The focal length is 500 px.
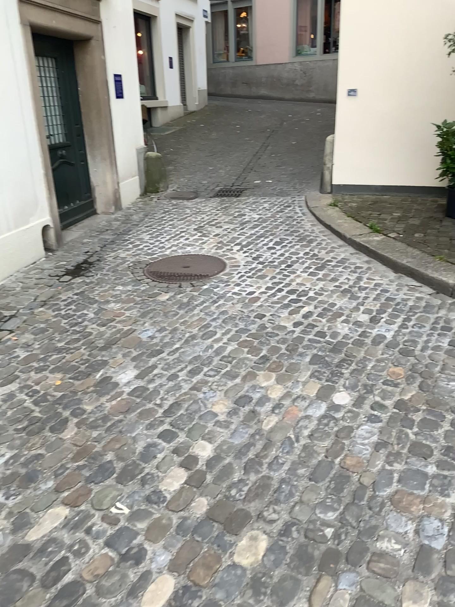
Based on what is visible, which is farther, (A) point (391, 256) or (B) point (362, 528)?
(A) point (391, 256)

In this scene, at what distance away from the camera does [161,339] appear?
315cm

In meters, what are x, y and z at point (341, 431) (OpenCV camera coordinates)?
(0.51, 0.60, 2.26)

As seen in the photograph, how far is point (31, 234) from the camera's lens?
14.5 ft

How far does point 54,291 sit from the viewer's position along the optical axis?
157 inches

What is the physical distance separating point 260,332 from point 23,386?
1.41 metres

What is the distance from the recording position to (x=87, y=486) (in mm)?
2014

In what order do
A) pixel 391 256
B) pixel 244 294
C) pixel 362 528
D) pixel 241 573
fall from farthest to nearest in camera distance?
pixel 391 256 → pixel 244 294 → pixel 362 528 → pixel 241 573

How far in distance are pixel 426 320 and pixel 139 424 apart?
6.49 feet

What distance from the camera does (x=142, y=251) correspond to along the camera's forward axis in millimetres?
4758

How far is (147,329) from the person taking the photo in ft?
10.8

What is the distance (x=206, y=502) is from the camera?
1907mm

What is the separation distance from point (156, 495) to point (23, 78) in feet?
12.4

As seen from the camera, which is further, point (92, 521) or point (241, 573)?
point (92, 521)

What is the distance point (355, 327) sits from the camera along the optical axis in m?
3.18

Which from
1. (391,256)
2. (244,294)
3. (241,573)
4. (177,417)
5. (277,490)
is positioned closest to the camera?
(241,573)

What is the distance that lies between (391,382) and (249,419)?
2.62ft

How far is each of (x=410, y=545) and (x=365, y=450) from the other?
48 centimetres

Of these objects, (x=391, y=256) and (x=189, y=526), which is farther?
(x=391, y=256)

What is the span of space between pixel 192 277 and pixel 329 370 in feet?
5.57

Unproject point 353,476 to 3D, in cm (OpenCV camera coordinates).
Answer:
(50, 71, 200)

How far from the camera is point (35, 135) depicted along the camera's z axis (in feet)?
14.9

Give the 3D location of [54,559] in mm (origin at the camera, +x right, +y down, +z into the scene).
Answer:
(-580, 886, 1701)
